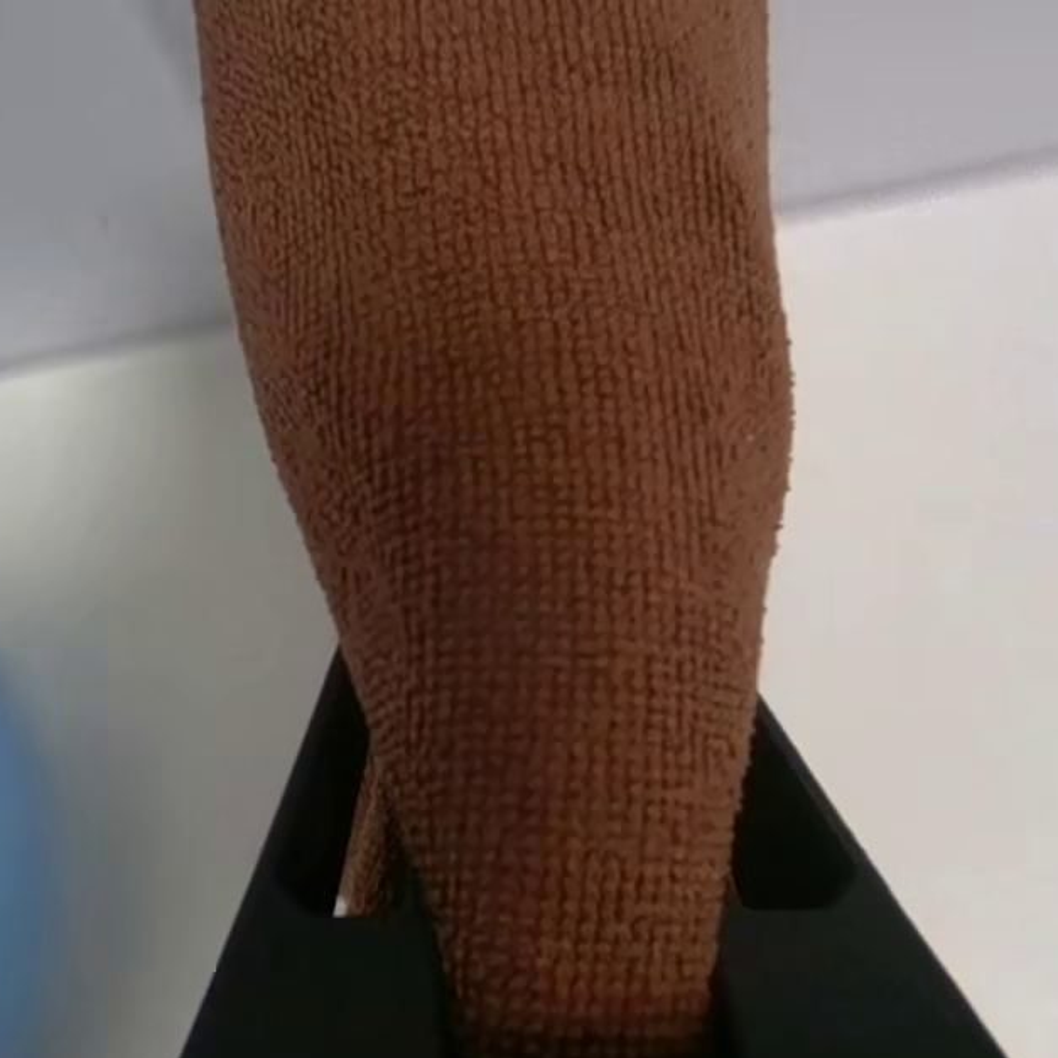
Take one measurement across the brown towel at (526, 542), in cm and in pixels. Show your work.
Physical span ≈ 3.6 cm
Edge pixels: (310, 556), (780, 526)
Span in the image = √((780 − 310)² + (556 − 526)²) = 471 px
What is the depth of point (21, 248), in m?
0.310
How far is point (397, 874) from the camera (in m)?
0.084
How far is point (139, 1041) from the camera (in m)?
0.283
